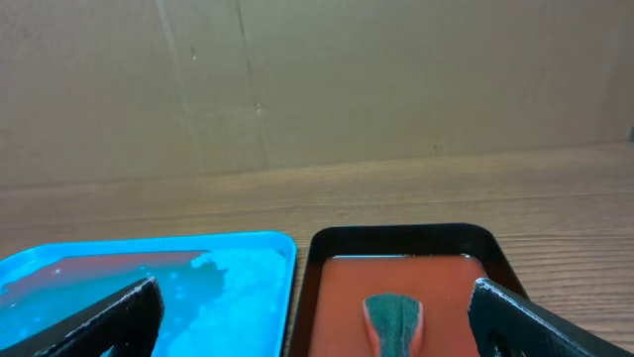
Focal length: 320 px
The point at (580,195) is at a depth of 440 mm.
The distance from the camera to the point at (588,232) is 372 mm.
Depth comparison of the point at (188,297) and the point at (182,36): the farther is the point at (182,36).
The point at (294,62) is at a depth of 570 mm.
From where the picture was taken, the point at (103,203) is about 599 mm away.
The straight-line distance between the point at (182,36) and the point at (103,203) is 343 mm.
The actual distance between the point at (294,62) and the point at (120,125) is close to 381 mm.
